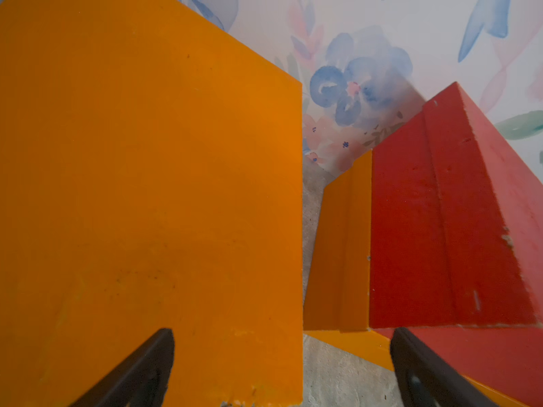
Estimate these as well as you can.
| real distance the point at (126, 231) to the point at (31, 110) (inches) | 3.6 |
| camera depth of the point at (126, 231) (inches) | 5.8 |
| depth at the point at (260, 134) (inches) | 9.5 |
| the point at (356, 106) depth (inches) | 14.8 |
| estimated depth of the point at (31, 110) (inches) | 5.9 |
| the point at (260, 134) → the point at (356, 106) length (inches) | 8.7 |
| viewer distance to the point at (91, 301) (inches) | 5.0 |
